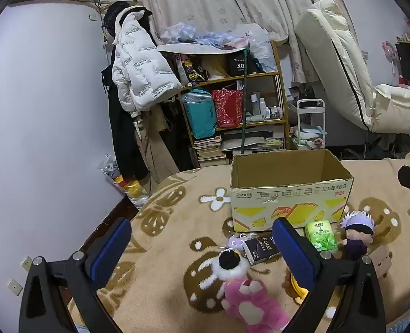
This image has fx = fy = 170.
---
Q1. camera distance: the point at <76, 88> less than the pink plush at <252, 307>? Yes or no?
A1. no

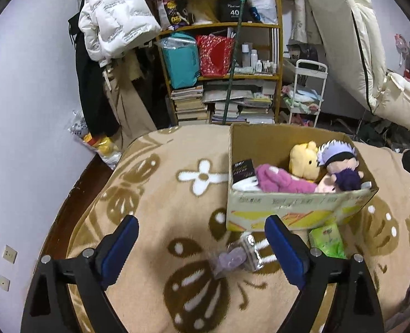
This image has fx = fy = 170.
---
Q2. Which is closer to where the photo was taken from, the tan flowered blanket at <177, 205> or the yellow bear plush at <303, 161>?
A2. Pretty sure it's the yellow bear plush.

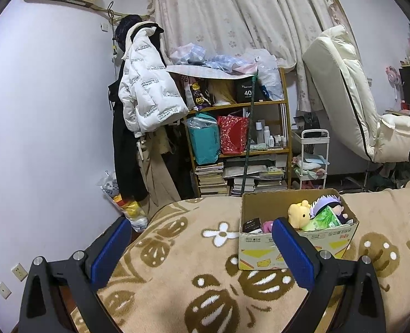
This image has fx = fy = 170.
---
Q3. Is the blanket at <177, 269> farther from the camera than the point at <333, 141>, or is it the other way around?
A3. Probably the point at <333, 141>.

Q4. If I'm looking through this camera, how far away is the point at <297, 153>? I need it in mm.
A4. Its depth is about 1077 millimetres.

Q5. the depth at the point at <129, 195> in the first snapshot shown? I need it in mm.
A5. Roughly 1161 millimetres from the viewpoint.

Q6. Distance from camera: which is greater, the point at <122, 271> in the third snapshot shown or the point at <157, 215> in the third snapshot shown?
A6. My answer is the point at <157, 215> in the third snapshot shown.

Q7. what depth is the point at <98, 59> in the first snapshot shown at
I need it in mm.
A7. The camera is 972 millimetres from the point at <98, 59> in the first snapshot shown.

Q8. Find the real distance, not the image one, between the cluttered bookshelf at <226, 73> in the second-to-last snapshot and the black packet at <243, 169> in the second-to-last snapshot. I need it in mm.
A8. Roughly 784 millimetres.

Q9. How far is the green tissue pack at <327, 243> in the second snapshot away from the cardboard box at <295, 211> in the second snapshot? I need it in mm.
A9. It's about 95 millimetres.

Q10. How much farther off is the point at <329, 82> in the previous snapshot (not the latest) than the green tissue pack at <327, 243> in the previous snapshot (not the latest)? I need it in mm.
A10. 758 millimetres, approximately.

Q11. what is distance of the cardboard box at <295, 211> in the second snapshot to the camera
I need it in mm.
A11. About 195 millimetres from the camera.

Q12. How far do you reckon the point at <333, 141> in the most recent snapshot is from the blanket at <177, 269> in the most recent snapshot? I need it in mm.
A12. I'd say 1483 millimetres.

